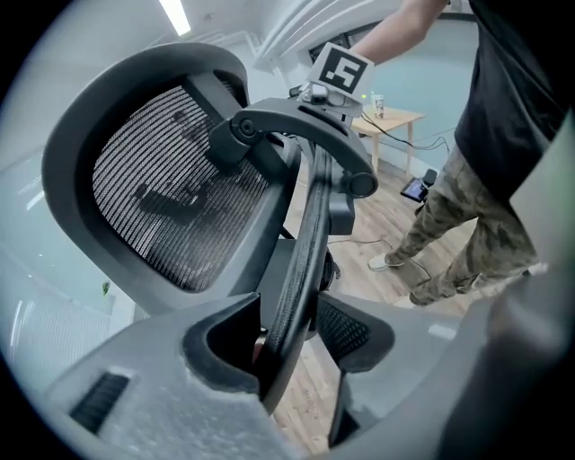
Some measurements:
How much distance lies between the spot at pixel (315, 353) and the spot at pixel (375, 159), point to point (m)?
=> 1.539
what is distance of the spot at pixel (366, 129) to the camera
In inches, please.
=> 30.3
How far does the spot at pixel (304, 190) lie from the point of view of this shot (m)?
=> 1.681
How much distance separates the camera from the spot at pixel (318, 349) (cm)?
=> 71.8
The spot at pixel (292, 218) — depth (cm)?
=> 147.5
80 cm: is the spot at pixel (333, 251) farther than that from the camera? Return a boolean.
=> true
